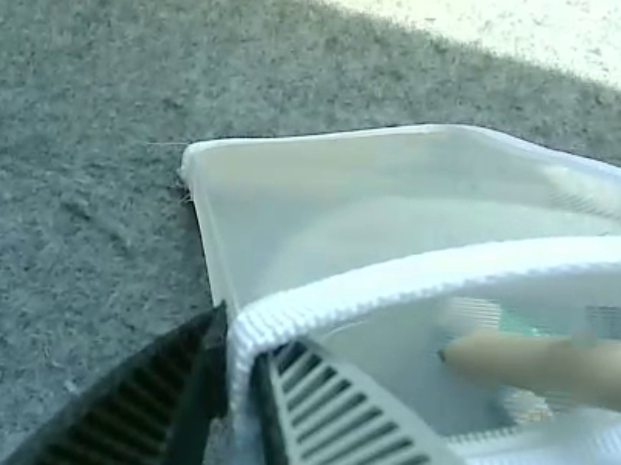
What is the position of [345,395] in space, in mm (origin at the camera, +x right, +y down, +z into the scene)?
(5, 25, 108)

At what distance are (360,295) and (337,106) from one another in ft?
0.640

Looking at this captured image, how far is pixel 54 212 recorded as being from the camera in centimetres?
29.5

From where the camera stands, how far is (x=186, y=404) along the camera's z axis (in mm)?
109

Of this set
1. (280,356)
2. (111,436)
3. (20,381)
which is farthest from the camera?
(20,381)

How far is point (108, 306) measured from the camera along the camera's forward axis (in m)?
0.291

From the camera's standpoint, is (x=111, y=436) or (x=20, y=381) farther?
(x=20, y=381)

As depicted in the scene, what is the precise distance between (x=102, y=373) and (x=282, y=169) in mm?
115

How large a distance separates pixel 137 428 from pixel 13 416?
212mm

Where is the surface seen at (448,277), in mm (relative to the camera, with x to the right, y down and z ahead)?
(26, 9, 137)

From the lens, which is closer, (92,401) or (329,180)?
(92,401)

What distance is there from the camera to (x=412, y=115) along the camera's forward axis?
1.045 ft

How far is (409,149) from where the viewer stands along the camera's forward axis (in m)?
0.301

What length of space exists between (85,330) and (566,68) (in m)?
0.246

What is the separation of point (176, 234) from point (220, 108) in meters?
0.060

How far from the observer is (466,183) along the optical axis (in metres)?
0.295

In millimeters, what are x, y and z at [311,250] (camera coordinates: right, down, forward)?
(0, 7, 283)

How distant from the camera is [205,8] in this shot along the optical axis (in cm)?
31.5

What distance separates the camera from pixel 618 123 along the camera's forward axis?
12.94 inches

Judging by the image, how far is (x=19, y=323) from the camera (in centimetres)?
28.7

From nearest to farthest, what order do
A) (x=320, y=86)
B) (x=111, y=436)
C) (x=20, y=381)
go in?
1. (x=111, y=436)
2. (x=20, y=381)
3. (x=320, y=86)

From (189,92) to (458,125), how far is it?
0.122 m

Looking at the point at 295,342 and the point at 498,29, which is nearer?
the point at 295,342
